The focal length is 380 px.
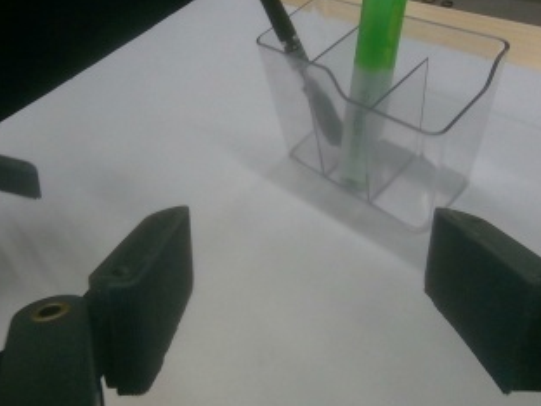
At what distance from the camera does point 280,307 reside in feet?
0.760

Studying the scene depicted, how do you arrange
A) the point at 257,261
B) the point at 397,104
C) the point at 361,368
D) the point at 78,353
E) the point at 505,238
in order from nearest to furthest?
the point at 78,353
the point at 505,238
the point at 361,368
the point at 397,104
the point at 257,261

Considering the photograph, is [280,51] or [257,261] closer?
[280,51]

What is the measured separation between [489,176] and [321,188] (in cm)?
11.6

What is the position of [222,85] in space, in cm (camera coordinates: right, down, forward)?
(-4.9, -12.1, 39.1)

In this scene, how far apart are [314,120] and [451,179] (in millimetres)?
91

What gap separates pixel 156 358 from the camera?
73 mm

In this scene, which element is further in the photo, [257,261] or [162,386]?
[257,261]

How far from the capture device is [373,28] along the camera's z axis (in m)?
0.212

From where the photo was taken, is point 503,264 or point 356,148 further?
point 356,148

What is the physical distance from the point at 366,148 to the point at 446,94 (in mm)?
57

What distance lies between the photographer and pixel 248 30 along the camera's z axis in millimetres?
450

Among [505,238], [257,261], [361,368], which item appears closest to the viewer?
[505,238]

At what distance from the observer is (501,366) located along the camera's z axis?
7.1 centimetres

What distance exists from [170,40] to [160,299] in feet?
1.541

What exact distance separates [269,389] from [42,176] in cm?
29.8

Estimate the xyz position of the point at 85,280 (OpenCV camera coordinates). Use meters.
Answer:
(-0.135, 0.056, 0.276)

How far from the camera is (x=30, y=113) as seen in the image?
437mm

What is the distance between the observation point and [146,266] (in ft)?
0.228

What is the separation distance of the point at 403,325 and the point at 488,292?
14.7 cm

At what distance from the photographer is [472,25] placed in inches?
15.80

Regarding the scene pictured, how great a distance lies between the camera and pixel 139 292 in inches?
2.57

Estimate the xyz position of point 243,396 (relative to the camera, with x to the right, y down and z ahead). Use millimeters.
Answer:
(-15, 106, 205)
